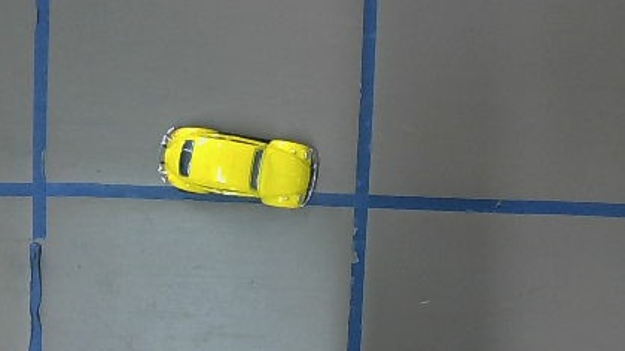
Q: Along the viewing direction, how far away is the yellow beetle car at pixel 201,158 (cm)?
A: It's about 47.9 centimetres away.
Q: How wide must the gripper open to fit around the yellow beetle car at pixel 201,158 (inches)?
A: Close to 1.6 inches.
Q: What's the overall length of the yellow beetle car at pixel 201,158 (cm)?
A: It's 11.3 centimetres long.
